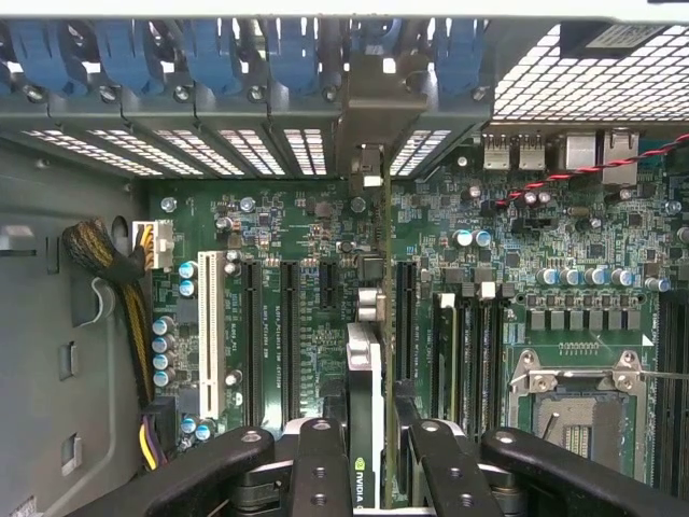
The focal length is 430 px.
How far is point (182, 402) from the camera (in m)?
0.22
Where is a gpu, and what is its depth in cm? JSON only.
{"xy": [365, 432], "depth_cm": 13.1}
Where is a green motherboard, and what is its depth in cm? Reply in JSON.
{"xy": [517, 248], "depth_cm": 22.7}
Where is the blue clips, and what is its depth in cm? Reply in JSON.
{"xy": [216, 49], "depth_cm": 9.9}
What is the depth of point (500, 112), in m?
0.17
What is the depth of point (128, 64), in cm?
10.2
